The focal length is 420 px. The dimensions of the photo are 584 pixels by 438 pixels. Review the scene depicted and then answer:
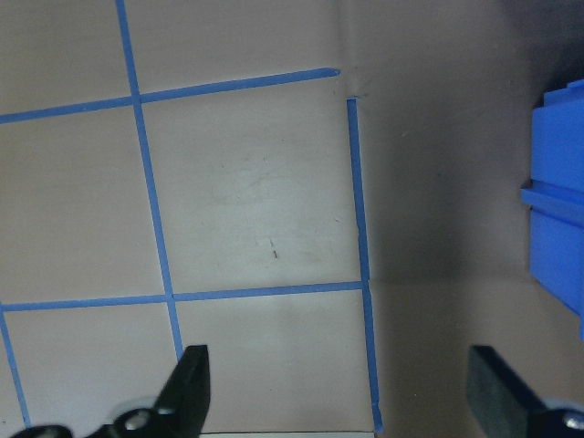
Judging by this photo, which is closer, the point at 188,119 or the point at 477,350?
the point at 477,350

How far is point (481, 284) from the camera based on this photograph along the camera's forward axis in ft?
1.523

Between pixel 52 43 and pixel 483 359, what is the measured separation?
0.536m

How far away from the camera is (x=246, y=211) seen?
483 mm

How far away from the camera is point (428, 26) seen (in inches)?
16.62

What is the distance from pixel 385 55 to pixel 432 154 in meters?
0.113

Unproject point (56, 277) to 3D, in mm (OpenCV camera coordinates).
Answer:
(-302, 74, 531)

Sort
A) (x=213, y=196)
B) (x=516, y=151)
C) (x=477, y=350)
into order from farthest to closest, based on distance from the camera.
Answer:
(x=213, y=196) > (x=516, y=151) > (x=477, y=350)

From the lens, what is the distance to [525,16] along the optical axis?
0.409 metres

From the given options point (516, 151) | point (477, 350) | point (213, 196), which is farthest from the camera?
point (213, 196)

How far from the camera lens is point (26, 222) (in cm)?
52.1

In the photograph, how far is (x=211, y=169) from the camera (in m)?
0.479

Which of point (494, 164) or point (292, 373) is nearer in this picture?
point (494, 164)

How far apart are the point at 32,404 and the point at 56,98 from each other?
1.350 feet

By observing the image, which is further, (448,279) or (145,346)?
(145,346)

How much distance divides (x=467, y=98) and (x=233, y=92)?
0.805ft

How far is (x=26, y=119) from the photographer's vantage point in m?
0.496

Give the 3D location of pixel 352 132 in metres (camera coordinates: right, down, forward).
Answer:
(0.061, -0.093, 0.451)

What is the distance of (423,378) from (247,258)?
9.79 inches

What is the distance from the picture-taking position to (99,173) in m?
0.497

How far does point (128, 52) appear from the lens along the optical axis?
465 millimetres

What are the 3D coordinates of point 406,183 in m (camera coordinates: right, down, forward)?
(0.119, -0.038, 0.454)

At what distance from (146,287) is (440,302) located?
0.348m
